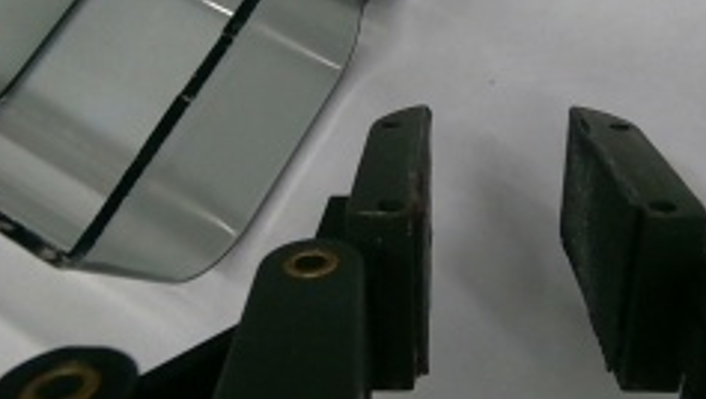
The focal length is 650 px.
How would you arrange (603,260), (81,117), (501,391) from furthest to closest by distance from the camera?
1. (81,117)
2. (501,391)
3. (603,260)

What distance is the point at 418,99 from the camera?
0.127 m

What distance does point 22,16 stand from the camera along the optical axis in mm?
146

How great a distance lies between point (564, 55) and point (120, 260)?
0.286 feet

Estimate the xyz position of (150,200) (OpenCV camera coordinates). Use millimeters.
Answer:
(-27, 0, 92)

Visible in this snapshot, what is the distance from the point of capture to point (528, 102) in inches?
4.84

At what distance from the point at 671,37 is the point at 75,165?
0.399 ft

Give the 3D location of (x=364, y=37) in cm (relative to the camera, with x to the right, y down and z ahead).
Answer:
(0.3, -3.3, 13.2)

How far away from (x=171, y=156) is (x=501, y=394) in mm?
68

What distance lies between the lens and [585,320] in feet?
0.370

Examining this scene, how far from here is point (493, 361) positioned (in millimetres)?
114

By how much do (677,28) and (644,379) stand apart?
0.259 feet

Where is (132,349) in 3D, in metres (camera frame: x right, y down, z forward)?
(-0.039, 0.027, 0.127)

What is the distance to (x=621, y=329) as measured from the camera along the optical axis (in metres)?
0.074

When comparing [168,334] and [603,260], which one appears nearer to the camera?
[603,260]

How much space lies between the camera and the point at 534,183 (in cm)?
11.9

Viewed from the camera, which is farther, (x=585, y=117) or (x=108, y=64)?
(x=108, y=64)

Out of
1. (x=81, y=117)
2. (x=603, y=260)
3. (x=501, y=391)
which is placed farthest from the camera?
(x=81, y=117)

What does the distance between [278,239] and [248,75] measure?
38mm

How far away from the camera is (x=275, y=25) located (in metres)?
0.096

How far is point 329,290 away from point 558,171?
69 millimetres

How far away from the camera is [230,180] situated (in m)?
0.116

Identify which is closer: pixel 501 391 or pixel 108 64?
pixel 501 391
